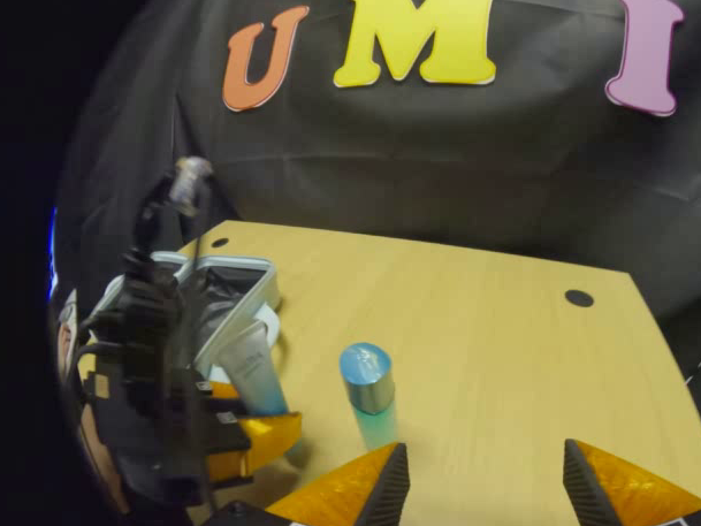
bottle (x, y) ... x=371, y=396
pixel x=481, y=40 camera depth ... 52.1 centimetres
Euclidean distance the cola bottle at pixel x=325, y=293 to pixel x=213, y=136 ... No cola bottle visible
pixel x=414, y=135 vs pixel x=304, y=251 nearer camera ... Pixel x=414, y=135
